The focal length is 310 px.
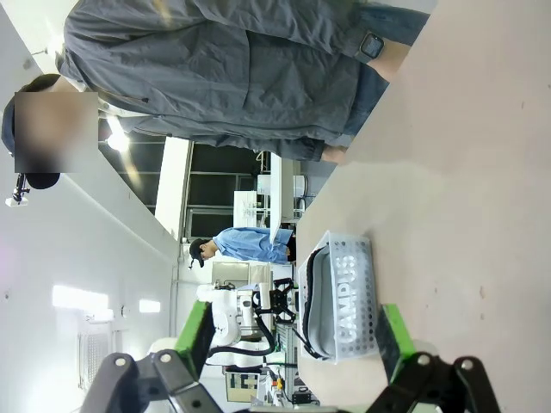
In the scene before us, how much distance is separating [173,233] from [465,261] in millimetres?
5780

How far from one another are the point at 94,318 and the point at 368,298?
303.7cm

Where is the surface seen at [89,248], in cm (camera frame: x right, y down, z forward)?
(-180.8, 32.1, 261.8)

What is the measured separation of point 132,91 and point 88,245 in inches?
103.41

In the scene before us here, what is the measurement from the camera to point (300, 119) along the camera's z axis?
60.8 cm

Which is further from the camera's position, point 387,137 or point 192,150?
point 192,150

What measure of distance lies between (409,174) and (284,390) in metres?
2.17

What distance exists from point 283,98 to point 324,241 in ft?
0.93

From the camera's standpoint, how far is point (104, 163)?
286.7 cm

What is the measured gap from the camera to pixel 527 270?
0.18 meters

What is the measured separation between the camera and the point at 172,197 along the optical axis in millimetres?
5742

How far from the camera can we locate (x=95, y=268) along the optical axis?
8.952ft

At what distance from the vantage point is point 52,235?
80.26 inches

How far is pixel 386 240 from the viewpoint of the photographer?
0.44m

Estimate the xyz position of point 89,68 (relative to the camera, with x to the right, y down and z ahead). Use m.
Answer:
(-0.371, -0.290, 0.488)

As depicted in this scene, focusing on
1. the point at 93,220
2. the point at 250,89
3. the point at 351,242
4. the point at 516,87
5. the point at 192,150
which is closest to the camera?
the point at 516,87

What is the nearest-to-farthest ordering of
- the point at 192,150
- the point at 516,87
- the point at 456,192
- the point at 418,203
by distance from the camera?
the point at 516,87 → the point at 456,192 → the point at 418,203 → the point at 192,150

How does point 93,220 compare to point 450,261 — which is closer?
point 450,261

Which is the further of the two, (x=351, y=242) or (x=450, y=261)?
(x=351, y=242)

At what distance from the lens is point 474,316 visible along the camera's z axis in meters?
0.24

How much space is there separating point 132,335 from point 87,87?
376.9 centimetres

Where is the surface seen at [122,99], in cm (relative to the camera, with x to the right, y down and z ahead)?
(-31.6, -23.8, 55.5)

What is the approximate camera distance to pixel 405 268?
1.254 ft
